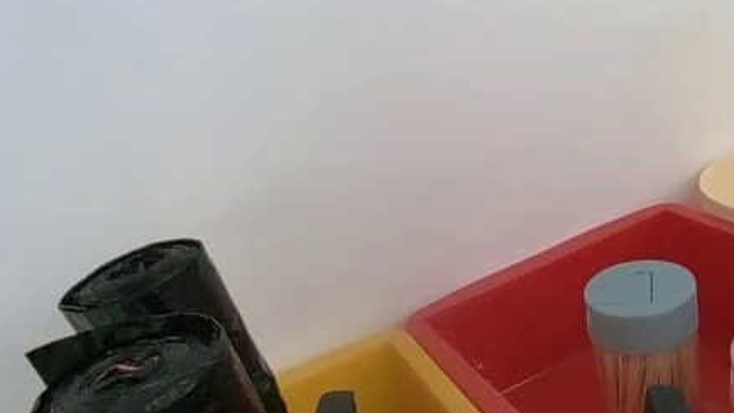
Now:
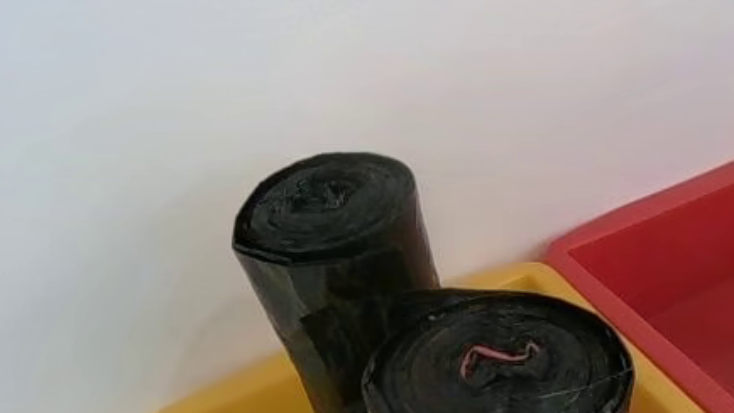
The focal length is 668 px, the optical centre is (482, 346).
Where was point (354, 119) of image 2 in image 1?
[212, 224]
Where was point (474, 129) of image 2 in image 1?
[320, 224]
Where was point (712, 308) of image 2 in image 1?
[587, 363]
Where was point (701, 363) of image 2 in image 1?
[568, 409]
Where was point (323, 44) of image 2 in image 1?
[178, 171]
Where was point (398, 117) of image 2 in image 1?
[250, 220]
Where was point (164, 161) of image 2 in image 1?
[61, 266]
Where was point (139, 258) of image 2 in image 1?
hidden
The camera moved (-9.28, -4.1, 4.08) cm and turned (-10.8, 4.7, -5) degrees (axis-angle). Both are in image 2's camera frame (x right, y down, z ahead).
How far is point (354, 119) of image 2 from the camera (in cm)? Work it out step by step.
Match in image 1: (212, 224)
Lens distortion: small
Without the rotation = (212, 224) rotated by (10.8, -4.7, 5) degrees = (146, 51)
Disparity in x = 146 − 354 = -208 px
Pixels from centre = 146 − 482 = -336 px
Depth = (focal length × move right − pixels from centre × move ahead) / disparity = (668 × (-9.28) − (-336) × 4.08) / (-208) = (-6199.04 − (-1370.88)) / (-208) = -4828.16 / (-208) = 23.2 cm
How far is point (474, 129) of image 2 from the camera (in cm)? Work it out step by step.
Match in image 1: (320, 224)
Lens distortion: small
Without the rotation = (320, 224) rotated by (10.8, -4.7, 5) degrees = (267, 65)
Disparity in x = 267 − 474 = -207 px
Pixels from centre = 267 − 482 = -215 px
Depth = (focal length × move right − pixels from centre × move ahead) / disparity = (668 × (-9.28) − (-215) × 4.08) / (-207) = (-6199.04 − (-877.2)) / (-207) = -5321.84 / (-207) = 25.7 cm
